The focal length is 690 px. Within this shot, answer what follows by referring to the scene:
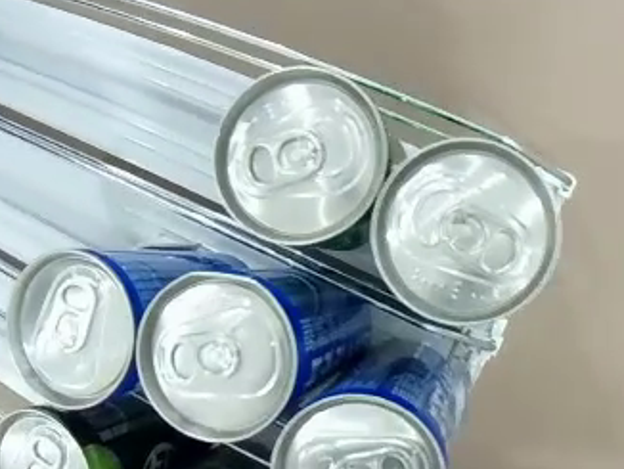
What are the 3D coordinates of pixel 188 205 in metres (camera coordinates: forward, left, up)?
(0.353, 0.064, 0.016)

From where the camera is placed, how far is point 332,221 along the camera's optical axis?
19.5 cm

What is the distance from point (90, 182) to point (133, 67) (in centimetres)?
6.6

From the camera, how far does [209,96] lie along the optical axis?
352 millimetres

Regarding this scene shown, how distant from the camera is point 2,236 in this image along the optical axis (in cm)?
38.2

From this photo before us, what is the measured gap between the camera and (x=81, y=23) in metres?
0.374

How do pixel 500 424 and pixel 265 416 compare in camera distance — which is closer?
pixel 265 416

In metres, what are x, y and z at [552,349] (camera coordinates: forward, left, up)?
(0.312, -0.115, -0.054)

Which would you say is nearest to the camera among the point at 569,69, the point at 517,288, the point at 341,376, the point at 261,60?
the point at 517,288

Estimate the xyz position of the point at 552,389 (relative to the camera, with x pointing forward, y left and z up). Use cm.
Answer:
(31.1, -11.5, -7.3)

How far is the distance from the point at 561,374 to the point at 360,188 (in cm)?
17.6

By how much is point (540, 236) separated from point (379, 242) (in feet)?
0.146

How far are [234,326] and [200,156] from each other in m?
0.168

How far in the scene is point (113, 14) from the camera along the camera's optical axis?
14.68 inches

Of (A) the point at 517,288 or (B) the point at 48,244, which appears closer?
(A) the point at 517,288

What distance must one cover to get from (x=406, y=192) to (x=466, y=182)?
17mm

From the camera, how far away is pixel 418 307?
0.613 ft

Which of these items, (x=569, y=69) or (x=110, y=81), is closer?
(x=569, y=69)

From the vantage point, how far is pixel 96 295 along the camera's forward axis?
215 mm

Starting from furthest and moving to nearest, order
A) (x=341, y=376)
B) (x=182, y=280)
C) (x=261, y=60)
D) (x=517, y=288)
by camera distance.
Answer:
(x=261, y=60) > (x=341, y=376) > (x=182, y=280) > (x=517, y=288)

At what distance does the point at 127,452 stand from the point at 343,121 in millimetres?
153

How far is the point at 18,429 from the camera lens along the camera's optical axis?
0.242 m

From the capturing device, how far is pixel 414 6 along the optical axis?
0.333 metres
